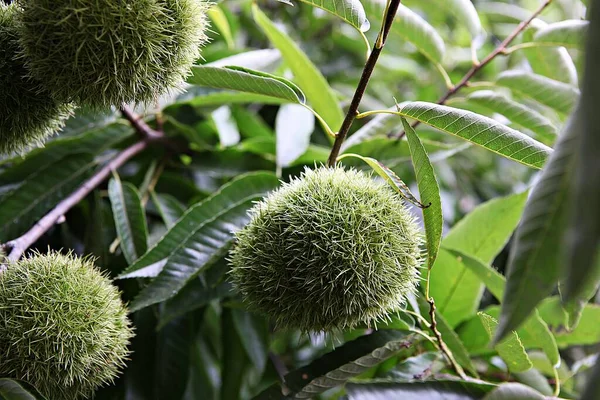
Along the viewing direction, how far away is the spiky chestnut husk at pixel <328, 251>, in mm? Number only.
336
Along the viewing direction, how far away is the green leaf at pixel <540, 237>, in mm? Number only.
268
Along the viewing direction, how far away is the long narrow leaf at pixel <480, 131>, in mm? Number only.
357
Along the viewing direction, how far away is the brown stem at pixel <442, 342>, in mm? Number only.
393
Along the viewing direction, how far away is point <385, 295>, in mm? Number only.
345
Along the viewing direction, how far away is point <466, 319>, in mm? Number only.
479
